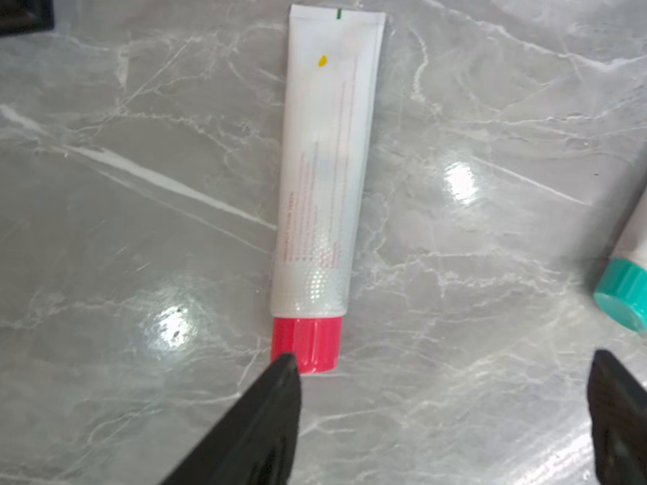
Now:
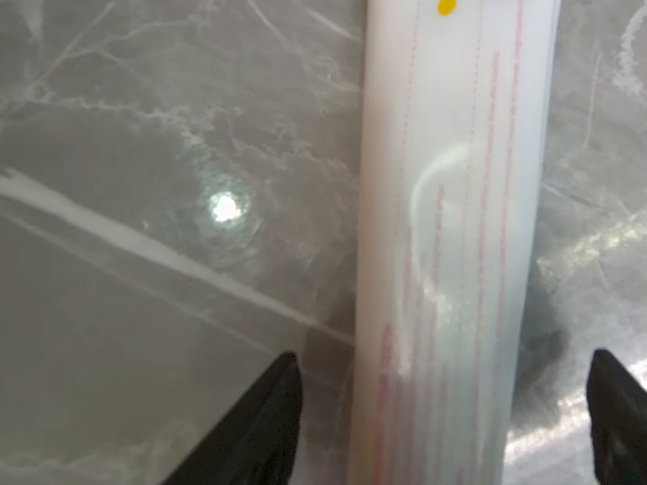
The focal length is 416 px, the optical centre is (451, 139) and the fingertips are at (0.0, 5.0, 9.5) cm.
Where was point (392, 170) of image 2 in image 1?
[295, 137]
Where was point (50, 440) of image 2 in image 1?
[110, 289]
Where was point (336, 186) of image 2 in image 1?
[272, 151]
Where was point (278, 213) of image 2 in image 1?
[241, 165]
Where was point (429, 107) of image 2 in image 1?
[316, 108]
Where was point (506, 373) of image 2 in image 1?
[351, 233]
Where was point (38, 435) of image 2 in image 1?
[104, 286]
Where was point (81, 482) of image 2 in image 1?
[126, 313]
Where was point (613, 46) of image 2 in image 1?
[410, 81]
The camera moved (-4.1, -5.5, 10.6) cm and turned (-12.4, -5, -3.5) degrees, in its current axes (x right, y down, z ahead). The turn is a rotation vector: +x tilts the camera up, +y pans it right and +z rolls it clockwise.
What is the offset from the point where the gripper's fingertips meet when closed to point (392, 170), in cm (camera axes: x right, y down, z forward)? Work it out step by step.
In image 1: (295, 137)
Lens distortion: small
Corrected for the turn = (295, 137) rotated by (12.4, 5, 3.5) degrees = (335, 38)
Disparity in y = 38 - 170 = -132 px
Pixels from centre = 38 - 139 = -101 px
Depth = (focal length × move down - pixels from centre × move ahead) / disparity = (416 × (-5.5) - (-101) × 10.6) / (-132) = (-2288 - (-1070.6)) / (-132) = -1217.4 / (-132) = 9.2 cm
Right of the camera = (x - centre x) × depth / focal length = (392 - 451) × 9.2 / 416 = -1.3 cm
Down from the camera = (y - centre y) × depth / focal length = (170 - 139) × 9.2 / 416 = 0.7 cm
Offset = (right, down, depth) - fingertips = (-1.3, 0.7, 9.2) - (0.0, 5.0, 9.5) = (-1.3, -4.3, -0.3) cm
Between the fingers? no
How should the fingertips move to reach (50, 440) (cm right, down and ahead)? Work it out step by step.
In image 1: (110, 289)
Lens distortion: small
Corrected for the turn = (110, 289) rotated by (12.4, 5, 3.5) degrees = (175, 170)
Disparity in y = 170 - 440 = -270 px
Pixels from centre = 170 - 139 = 31 px
Depth = (focal length × move down - pixels from centre × move ahead) / disparity = (416 × (-5.5) - 31 × 10.6) / (-270) = (-2288 - 328.6) / (-270) = -2616.6 / (-270) = 9.7 cm
Right of the camera ≈ -9.4 cm
Down from the camera ≈ 6.6 cm
Offset = (right, down, depth) - fingertips = (-9.4, 6.6, 9.7) - (0.0, 5.0, 9.5) = (-9.4, 1.6, 0.2) cm
Between the fingers? no
